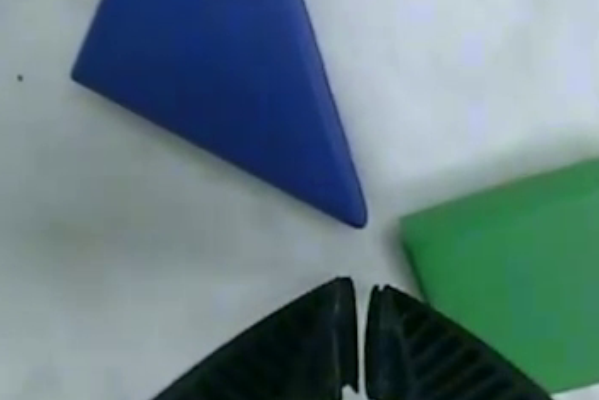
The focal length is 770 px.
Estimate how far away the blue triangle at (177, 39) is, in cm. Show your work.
Physical size ≈ 3.4 cm
Edges: (72, 72), (303, 2)
Size in pixels = √((303 - 72)² + (72 - 2)²) = 241 px
Distance = focal length × physical size / size in pixels = 770 × 3.4 / 241 = 10.9 cm
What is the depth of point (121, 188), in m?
0.123
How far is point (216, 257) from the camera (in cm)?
12.7
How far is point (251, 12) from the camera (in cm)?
10.3
